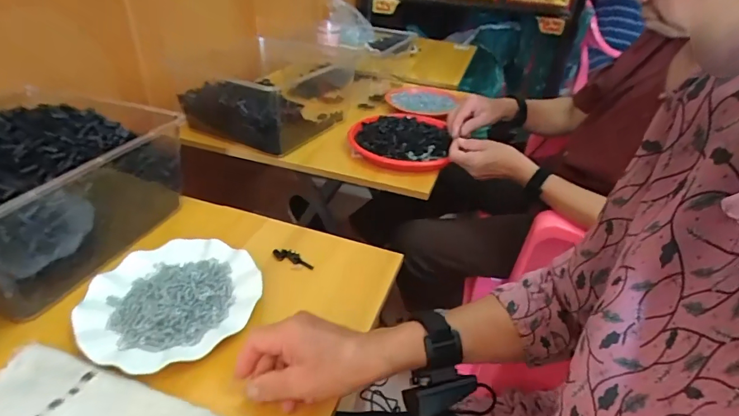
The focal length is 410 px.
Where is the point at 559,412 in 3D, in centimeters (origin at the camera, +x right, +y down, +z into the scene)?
(13.5, 14.5, 29.0)

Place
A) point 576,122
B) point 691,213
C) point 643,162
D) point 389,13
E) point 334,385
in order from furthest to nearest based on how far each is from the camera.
point 389,13, point 576,122, point 334,385, point 643,162, point 691,213

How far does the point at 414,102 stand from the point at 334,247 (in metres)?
0.59

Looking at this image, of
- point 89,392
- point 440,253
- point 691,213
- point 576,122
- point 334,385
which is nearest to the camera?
point 691,213

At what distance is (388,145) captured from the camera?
0.80 meters

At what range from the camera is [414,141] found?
2.729 ft

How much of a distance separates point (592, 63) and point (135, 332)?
2187mm

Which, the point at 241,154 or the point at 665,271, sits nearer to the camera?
the point at 665,271

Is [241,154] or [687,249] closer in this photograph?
[687,249]

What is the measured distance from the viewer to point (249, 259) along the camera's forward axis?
525mm

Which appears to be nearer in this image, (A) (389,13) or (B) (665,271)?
(B) (665,271)

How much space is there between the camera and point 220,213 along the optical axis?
25.31 inches

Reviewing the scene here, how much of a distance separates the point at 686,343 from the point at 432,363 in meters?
0.20

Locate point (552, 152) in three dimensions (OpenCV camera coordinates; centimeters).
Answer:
(45.6, -13.7, 101.1)

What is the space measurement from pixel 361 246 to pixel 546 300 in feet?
0.88

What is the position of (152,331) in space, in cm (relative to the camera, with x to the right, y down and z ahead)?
(-22.2, 12.7, 43.1)

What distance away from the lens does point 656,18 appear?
1.903ft

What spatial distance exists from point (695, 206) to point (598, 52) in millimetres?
2102

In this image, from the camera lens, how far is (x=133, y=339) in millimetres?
427

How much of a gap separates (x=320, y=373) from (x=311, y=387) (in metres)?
0.01

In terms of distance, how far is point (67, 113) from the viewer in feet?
1.92

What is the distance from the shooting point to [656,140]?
0.883 feet

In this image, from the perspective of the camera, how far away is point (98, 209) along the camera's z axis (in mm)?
519
